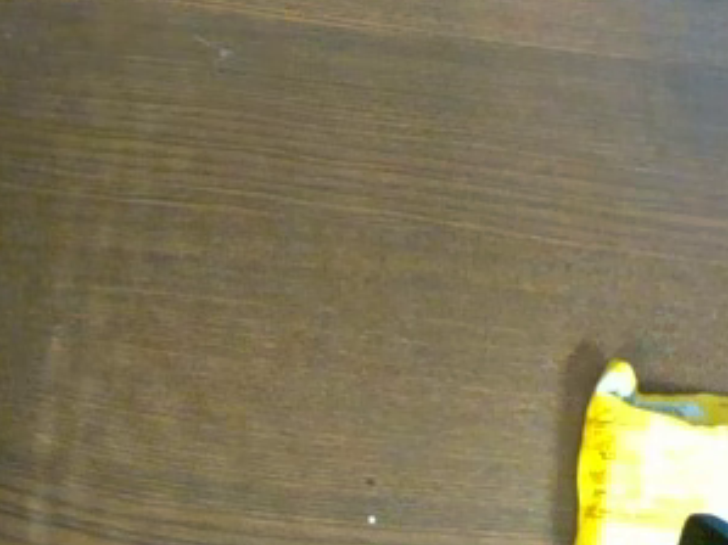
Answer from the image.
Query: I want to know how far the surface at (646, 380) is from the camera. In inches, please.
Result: about 15.3 inches
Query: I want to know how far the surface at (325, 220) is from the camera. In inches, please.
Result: about 15.4 inches
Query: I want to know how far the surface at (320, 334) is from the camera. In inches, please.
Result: about 14.9 inches
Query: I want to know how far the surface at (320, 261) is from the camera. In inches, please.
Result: about 15.2 inches
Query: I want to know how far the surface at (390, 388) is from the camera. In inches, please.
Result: about 14.8 inches
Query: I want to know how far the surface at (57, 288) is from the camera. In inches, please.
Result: about 14.6 inches
